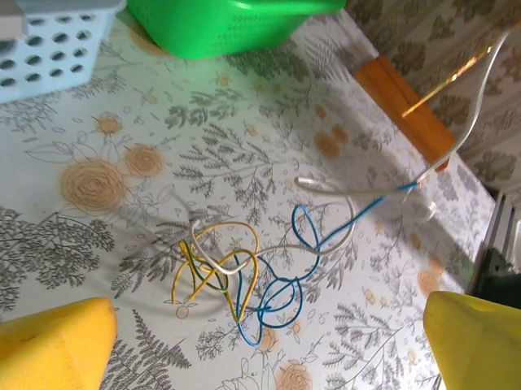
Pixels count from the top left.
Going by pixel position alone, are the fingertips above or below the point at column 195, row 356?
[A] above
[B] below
[A]
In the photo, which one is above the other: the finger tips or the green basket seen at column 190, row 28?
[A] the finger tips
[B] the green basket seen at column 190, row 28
[B]
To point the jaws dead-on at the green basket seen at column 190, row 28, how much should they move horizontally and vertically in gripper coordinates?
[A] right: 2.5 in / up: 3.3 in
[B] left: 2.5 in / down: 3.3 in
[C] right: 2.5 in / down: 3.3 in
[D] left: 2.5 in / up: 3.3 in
[D]
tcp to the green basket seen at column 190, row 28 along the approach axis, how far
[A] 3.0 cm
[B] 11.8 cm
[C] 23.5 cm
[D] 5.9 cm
[C]
